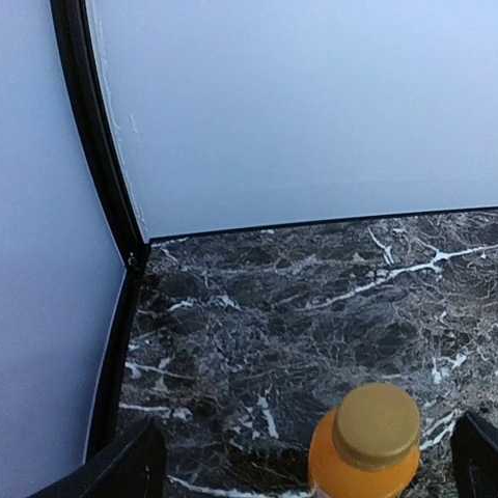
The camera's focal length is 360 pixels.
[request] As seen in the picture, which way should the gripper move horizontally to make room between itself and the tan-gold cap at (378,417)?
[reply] Left.
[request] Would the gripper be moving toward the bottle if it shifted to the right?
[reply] Yes.
